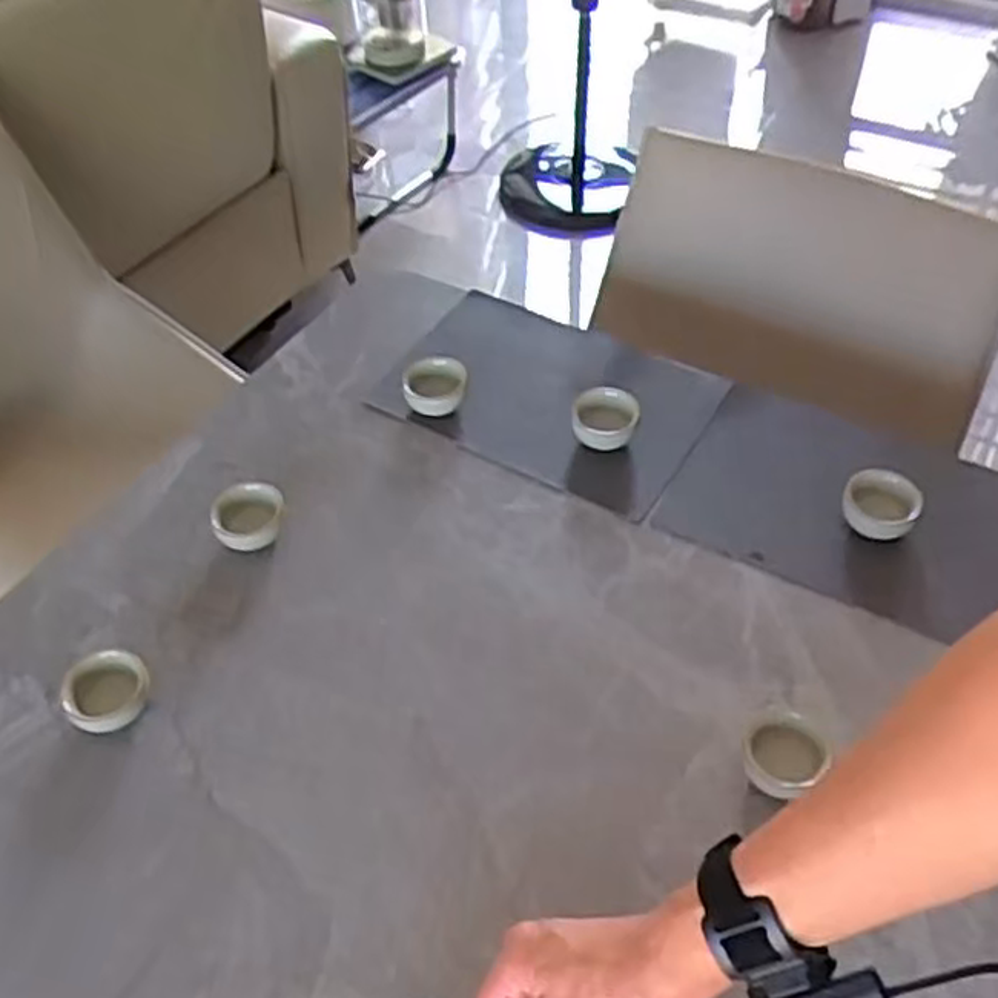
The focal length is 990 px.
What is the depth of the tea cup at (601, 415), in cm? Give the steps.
Opposite edges: (571, 419), (639, 419)
Actual size ≈ 6.1 cm
Apparent size = 639 − 571 = 68 px
Distance = focal length × actual size / apparent size = 990 × 6.1 / 68 = 88.8 cm
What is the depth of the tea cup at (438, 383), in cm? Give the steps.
Opposite edges: (401, 386), (466, 386)
Actual size ≈ 6.0 cm
Apparent size = 466 − 401 = 65 px
Distance = focal length × actual size / apparent size = 990 × 6.0 / 65 = 91.4 cm
